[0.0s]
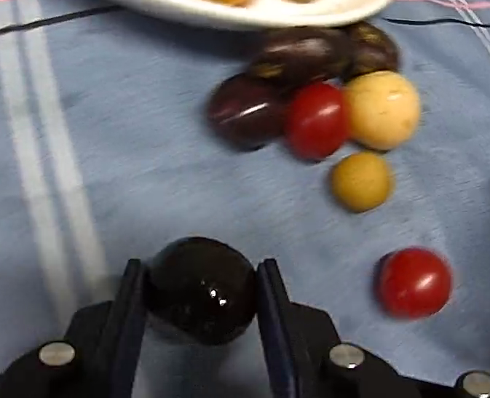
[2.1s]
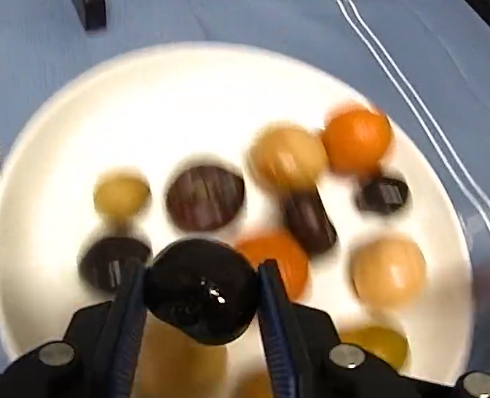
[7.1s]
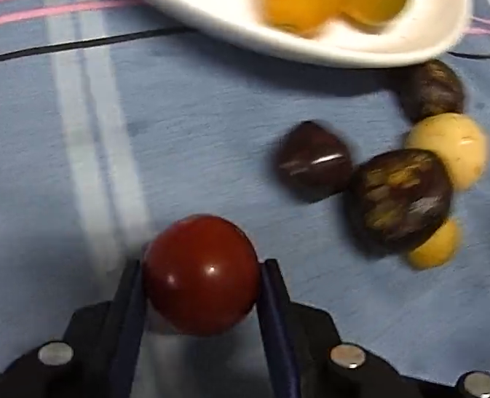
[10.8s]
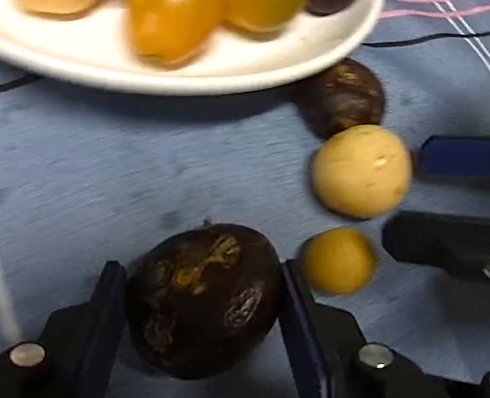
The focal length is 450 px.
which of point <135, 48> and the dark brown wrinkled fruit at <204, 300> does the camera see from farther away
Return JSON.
{"estimate": "point <135, 48>"}
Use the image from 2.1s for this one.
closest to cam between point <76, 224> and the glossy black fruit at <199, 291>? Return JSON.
{"estimate": "glossy black fruit at <199, 291>"}
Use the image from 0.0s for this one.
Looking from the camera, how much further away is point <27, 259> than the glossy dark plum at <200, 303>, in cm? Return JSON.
{"estimate_cm": 3.0}
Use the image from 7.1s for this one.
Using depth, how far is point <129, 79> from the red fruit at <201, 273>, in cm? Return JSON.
{"estimate_cm": 10.0}
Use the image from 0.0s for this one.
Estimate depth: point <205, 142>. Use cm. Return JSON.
{"estimate_cm": 18.4}
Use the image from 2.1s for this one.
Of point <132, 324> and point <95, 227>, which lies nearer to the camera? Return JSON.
{"estimate": "point <132, 324>"}
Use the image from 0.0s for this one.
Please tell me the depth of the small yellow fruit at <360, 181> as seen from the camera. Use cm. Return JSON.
{"estimate_cm": 18.2}
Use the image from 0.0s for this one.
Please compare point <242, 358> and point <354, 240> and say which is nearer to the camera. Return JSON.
{"estimate": "point <242, 358>"}
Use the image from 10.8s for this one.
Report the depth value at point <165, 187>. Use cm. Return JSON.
{"estimate_cm": 16.4}
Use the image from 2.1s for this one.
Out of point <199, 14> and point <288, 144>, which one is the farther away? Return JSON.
{"estimate": "point <199, 14>"}
